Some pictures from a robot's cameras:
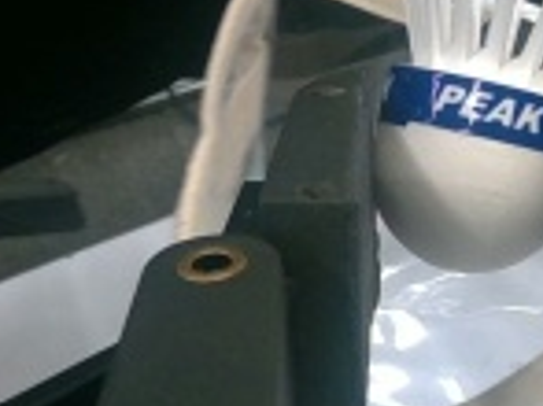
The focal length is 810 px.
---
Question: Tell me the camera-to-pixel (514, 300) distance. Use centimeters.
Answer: 37.2

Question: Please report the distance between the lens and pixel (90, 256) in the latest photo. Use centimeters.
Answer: 43.6

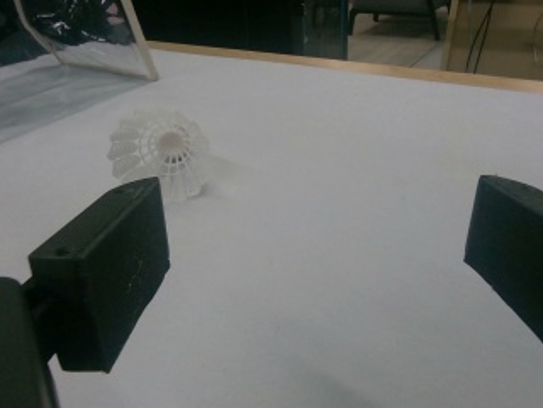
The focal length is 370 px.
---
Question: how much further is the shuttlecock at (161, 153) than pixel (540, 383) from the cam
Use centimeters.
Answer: 12.0

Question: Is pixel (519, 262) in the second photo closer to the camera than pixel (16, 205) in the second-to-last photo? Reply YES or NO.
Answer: YES

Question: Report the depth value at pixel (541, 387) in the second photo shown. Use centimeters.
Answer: 13.1

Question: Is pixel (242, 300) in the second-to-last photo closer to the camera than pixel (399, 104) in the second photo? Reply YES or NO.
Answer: YES

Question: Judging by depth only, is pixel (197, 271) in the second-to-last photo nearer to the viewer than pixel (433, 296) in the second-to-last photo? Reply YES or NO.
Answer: YES

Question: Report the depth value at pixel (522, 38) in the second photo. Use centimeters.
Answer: 116.5

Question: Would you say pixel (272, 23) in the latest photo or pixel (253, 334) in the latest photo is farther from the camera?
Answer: pixel (272, 23) in the latest photo

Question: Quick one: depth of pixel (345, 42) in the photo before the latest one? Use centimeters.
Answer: 27.2

